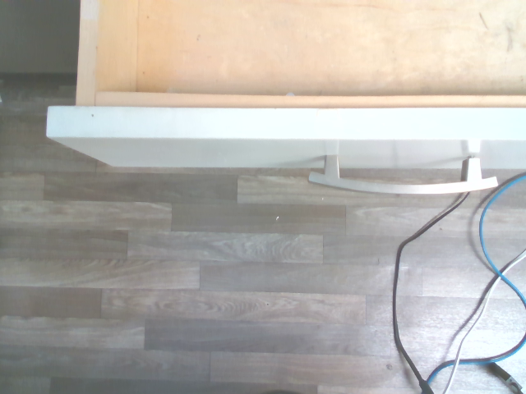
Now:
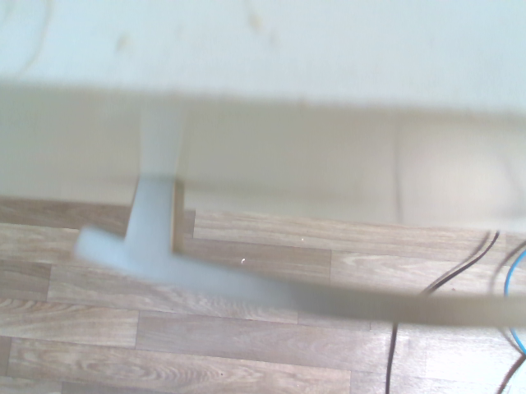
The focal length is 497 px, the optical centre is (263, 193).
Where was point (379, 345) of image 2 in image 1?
[386, 274]
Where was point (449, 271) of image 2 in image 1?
[437, 215]
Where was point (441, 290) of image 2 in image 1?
[431, 230]
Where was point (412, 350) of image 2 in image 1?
[412, 276]
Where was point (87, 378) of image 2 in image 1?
[164, 315]
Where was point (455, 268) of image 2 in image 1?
[441, 213]
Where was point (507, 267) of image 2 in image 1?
[481, 209]
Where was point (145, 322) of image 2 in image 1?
[205, 269]
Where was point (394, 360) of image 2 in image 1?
[398, 285]
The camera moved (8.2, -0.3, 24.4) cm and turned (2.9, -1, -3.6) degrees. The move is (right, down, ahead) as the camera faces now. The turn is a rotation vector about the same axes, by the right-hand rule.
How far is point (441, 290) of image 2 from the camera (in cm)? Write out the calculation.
In image 1: (431, 230)
Lens distortion: small
Without the rotation = (431, 230) rotated by (-2.9, 1, 3.6) degrees = (438, 267)
Parallax in y = 267 − 290 = -23 px
Pixels from centre = 267 − 193 = 74 px
Depth = (focal length × move down − pixels from centre × move ahead) / parallax = (497 × (-0.3) − 74 × 24.4) / (-23) = (-149.1 − 1805.6) / (-23) = -1954.7 / (-23) = 85.0 cm
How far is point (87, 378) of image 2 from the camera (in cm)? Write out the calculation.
In image 1: (164, 315)
Lens distortion: small
Without the rotation = (164, 315) rotated by (-2.9, 1, 3.6) degrees = (163, 335)
Parallax in x = 163 − 87 = 76 px
Pixels from centre = 163 − 263 = -100 px
Depth = (focal length × move right − pixels from centre × move ahead) / parallax = (497 × 8.2 − (-100) × 24.4) / 76 = (4075.4 − (-2440)) / 76 = 6515.4 / 76 = 85.7 cm
